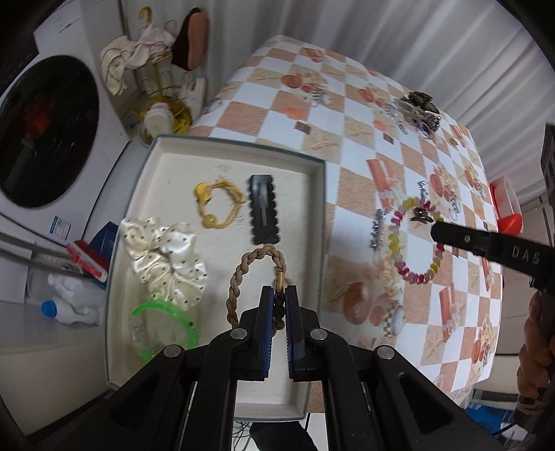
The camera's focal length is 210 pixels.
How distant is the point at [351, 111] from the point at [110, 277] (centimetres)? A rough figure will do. 45 cm.
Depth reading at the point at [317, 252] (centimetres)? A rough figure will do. 22 cm.
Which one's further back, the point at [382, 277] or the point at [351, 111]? The point at [351, 111].
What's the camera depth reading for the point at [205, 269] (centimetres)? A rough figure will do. 20 cm.
